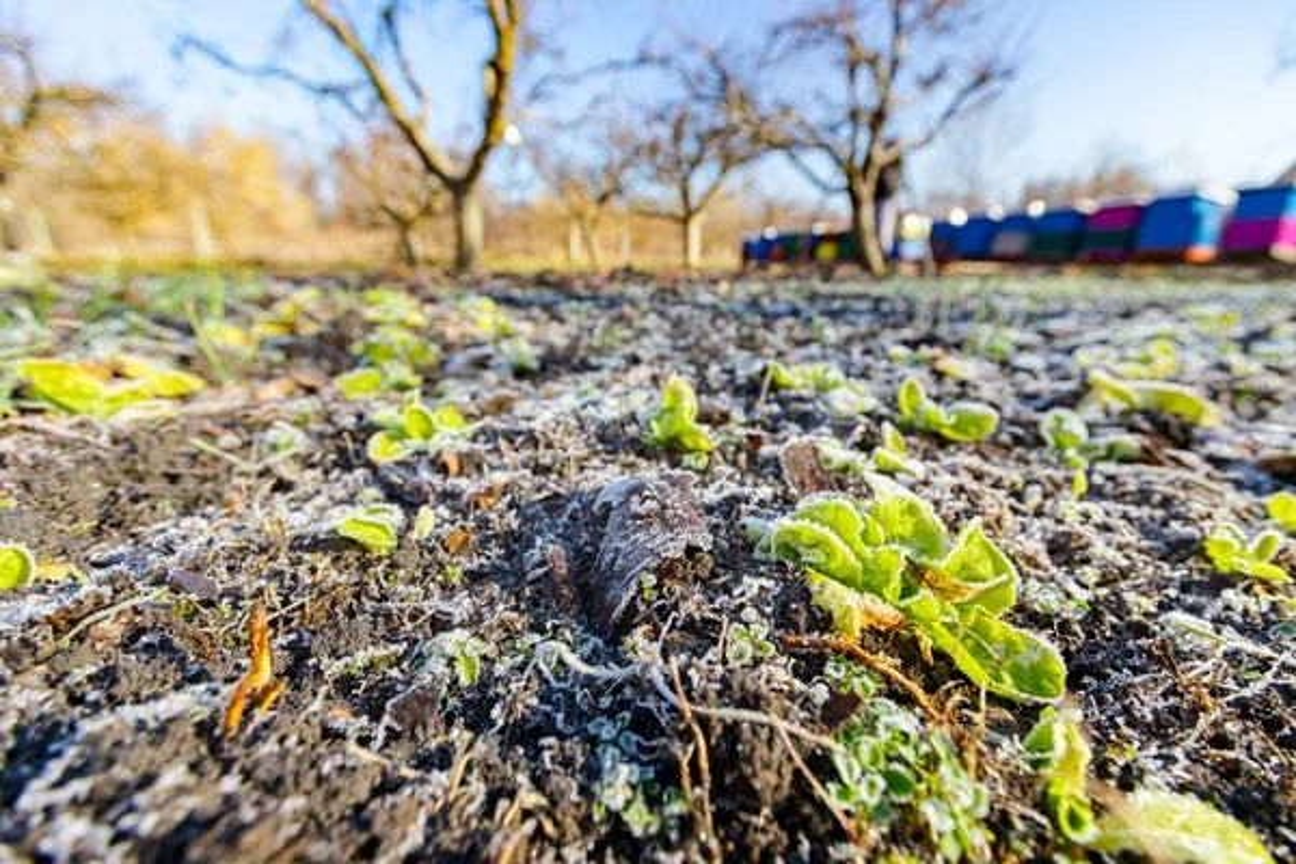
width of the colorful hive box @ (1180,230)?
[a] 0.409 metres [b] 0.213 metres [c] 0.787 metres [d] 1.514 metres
a
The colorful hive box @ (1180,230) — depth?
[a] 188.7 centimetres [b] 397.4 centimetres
b
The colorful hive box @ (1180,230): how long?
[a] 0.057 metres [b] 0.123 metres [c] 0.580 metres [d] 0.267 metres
c
